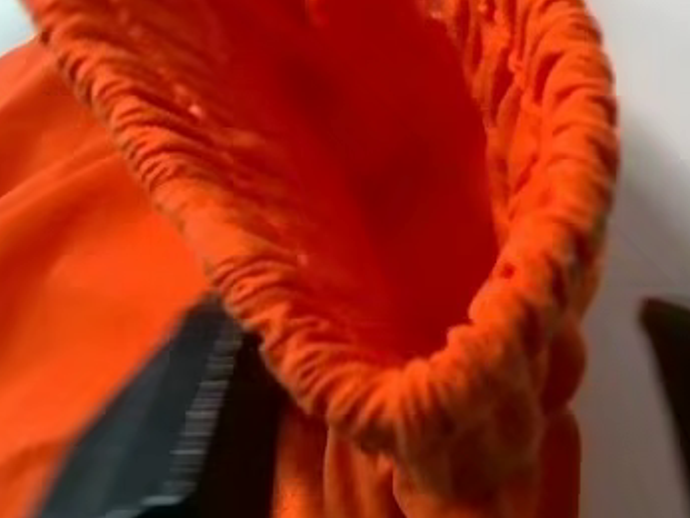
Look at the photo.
Q: How far away does the spot at [40, 285] sit from the point where this was shot (centimetres)? Digits only.
A: 21.2
Q: The spot at [250, 263] closer than 3 cm to the lens? True or false?
A: False
Q: Which is farther away in this picture, the spot at [102, 423] or the spot at [10, 216]?
A: spot at [10, 216]
Q: How far away from the viewer does the spot at [689, 447] sit (centimetres)? Digits only.
A: 8.4
